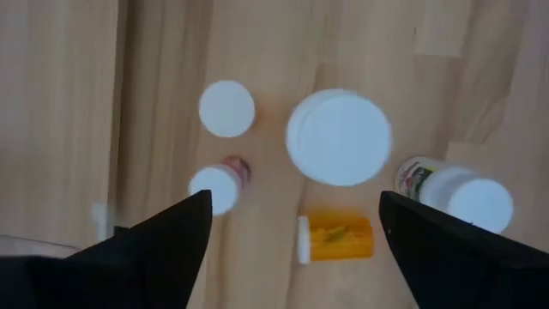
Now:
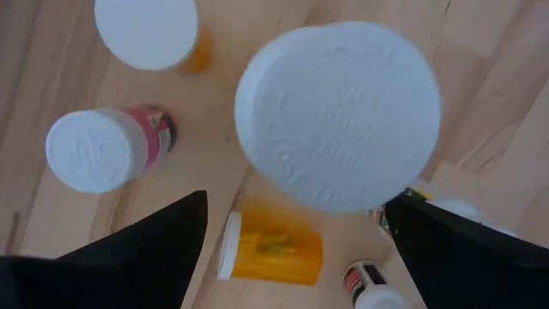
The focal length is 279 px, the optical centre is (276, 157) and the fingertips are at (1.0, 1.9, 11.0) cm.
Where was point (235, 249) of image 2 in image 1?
[308, 242]
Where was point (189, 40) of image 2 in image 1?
[251, 114]
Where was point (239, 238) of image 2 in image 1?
[309, 233]
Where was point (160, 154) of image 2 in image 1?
[245, 185]
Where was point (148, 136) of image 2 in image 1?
[240, 175]
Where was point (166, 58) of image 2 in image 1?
[242, 128]
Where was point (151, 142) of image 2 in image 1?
[242, 179]
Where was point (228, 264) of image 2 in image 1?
[306, 253]
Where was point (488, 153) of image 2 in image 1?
[486, 126]
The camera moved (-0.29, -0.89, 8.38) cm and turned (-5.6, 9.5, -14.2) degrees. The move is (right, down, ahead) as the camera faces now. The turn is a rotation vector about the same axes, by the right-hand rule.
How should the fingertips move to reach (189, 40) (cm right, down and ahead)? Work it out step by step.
In image 1: (251, 114)
Lens distortion: small
Corrected for the turn = (251, 114) rotated by (5.6, -9.5, 14.2) degrees = (218, 73)
Disparity in y = 73 - 40 = 33 px
Pixels from centre = 73 - 157 = -84 px
Depth = (focal length · move down - pixels from centre · move ahead) / disparity = (279 · (-0.89) - (-84) · 8.38) / 33 = (-248.31 - (-703.92)) / 33 = 455.61 / 33 = 13.8 cm
Right of the camera = (x - centre x) · depth / focal length = (189 - 276) · 13.8 / 279 = -4.3 cm
Down from the camera = (y - centre y) · depth / focal length = (40 - 157) · 13.8 / 279 = -5.8 cm
From the fingertips = (right, down, depth) - fingertips = (-4.3, -5.8, 13.8) - (1.0, 1.9, 11.0) = (-5.3, -7.7, 2.8) cm
Is that point where the fingertips would close? no
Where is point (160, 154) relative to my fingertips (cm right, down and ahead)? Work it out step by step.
In image 1: (245, 185)
Lens distortion: small
Corrected for the turn = (245, 185) rotated by (5.6, -9.5, 14.2) degrees = (195, 144)
Disparity in x = 195 - 160 = 35 px
Pixels from centre = 195 - 276 = -81 px
Depth = (focal length · move right - pixels from centre · move ahead) / disparity = (279 · (-0.29) - (-81) · 8.38) / 35 = (-80.91 - (-678.78)) / 35 = 597.87 / 35 = 17.1 cm
Right of the camera = (x - centre x) · depth / focal length = (160 - 276) · 17.1 / 279 = -7.1 cm
Down from the camera = (y - centre y) · depth / focal length = (154 - 157) · 17.1 / 279 = -0.2 cm
From the fingertips = (right, down, depth) - fingertips = (-7.1, -0.2, 17.1) - (1.0, 1.9, 11.0) = (-8.1, -2.1, 6.1) cm
Is that point where the fingertips would close? no
